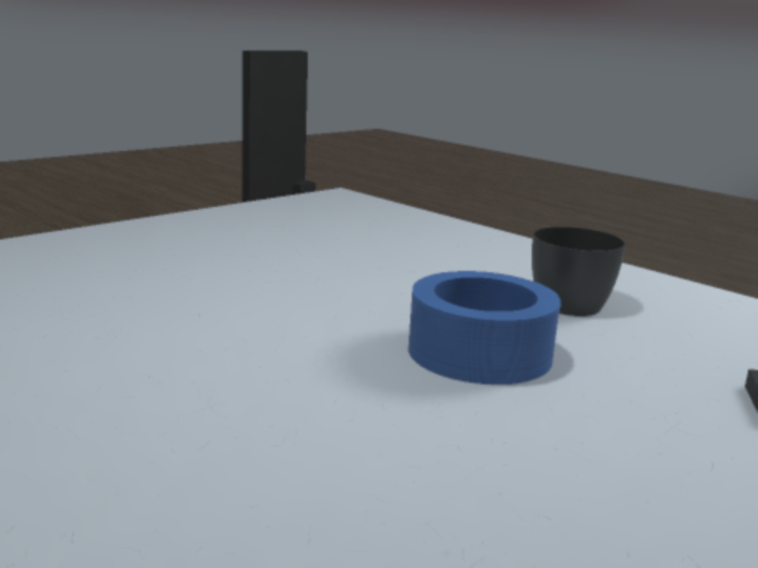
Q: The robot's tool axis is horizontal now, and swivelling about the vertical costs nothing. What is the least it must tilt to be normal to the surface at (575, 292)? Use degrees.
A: 14 deg
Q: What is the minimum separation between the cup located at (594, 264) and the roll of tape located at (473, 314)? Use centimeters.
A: 5.8 cm
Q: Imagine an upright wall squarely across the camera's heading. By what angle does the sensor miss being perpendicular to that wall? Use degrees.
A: 71 deg
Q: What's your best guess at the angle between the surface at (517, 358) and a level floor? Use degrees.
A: 90 deg
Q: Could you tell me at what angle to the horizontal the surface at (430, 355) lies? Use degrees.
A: 90 deg
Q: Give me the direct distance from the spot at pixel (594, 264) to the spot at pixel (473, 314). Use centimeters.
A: 17.0 cm
